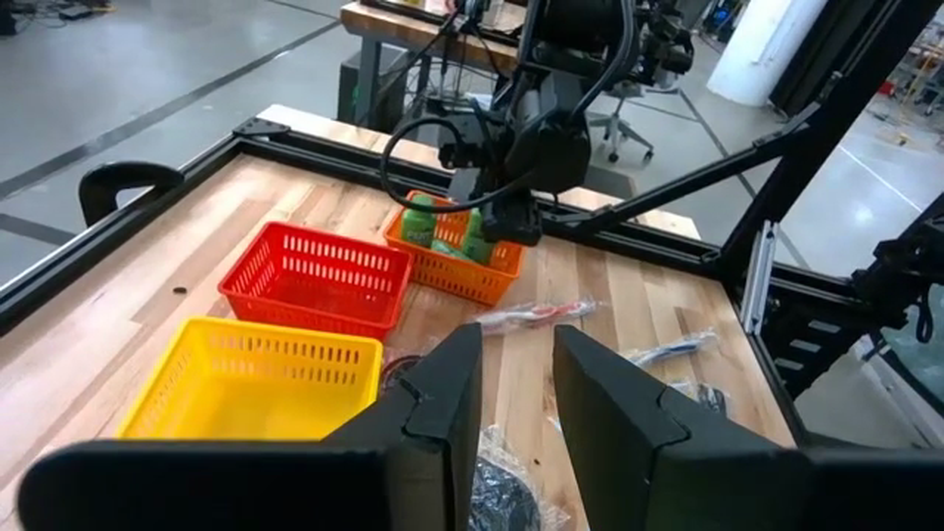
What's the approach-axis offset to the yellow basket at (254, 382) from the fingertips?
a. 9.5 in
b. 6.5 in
a
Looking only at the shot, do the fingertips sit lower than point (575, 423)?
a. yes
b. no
b
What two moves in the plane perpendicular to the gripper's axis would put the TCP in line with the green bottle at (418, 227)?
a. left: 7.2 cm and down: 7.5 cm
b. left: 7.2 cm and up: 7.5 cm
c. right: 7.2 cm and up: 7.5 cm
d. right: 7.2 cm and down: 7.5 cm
a
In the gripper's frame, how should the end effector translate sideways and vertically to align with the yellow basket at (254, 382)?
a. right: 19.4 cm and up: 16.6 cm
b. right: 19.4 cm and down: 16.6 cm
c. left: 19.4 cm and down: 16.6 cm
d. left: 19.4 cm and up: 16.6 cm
c
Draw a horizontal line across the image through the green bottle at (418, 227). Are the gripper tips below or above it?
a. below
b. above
a
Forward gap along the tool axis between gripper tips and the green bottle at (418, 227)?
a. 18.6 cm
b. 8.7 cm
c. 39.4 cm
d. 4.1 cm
c
